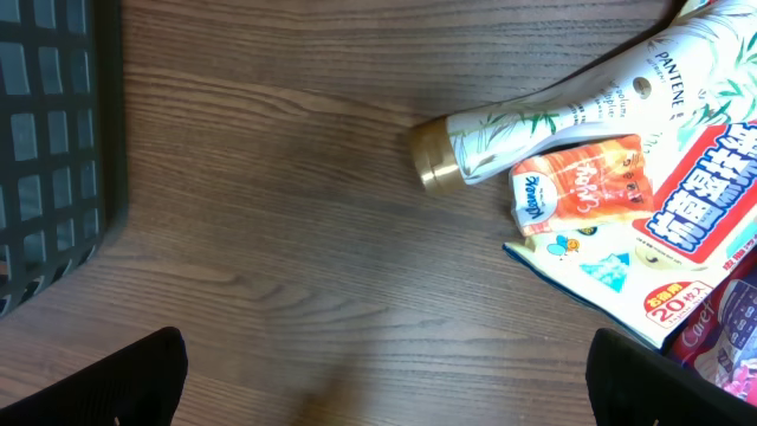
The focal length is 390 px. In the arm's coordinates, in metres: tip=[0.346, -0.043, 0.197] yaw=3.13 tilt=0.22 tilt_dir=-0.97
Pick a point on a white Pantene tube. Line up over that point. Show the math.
White Pantene tube: at (655, 90)
Going straight down, the gripper lands at: (413, 185)
Error right in the image: about 0.127 m
Error up in the image: about 0.066 m
Image right, in the arm's axes = (cos(yaw), sin(yaw)) = (cos(3.13), sin(3.13)) = (-1.000, 0.012)
Image up, in the arm's axes = (-sin(yaw), cos(yaw)) = (-0.012, -1.000)
Move = error right * image right + error up * image up = 0.127 * (-1.000, 0.012) + 0.066 * (-0.012, -1.000) = (-0.128, -0.064) m
Target = tip + move = (0.346, -0.043) + (-0.128, -0.064) = (0.218, -0.107) m
Length of the move = sqrt((-0.128)^2 + (-0.064)^2) = 0.143 m
Lined up before moving (within 0.02 m)? 0.143 >= 0.02, so no
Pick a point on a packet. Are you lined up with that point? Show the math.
Packet: at (582, 188)
Going straight down, the gripper lands at: (413, 185)
Error right in the image: about 0.104 m
Error up in the image: about 0.010 m
Image right, in the arm's axes = (cos(yaw), sin(yaw)) = (cos(3.13), sin(3.13)) = (-1.000, 0.012)
Image up, in the arm's axes = (-sin(yaw), cos(yaw)) = (-0.012, -1.000)
Move = error right * image right + error up * image up = 0.104 * (-1.000, 0.012) + 0.010 * (-0.012, -1.000) = (-0.104, -0.009) m
Target = tip + move = (0.346, -0.043) + (-0.104, -0.009) = (0.242, -0.052) m
Length of the move = sqrt((-0.104)^2 + (-0.009)^2) = 0.104 m
Lined up (within 0.02 m)? 0.104 >= 0.02, so no
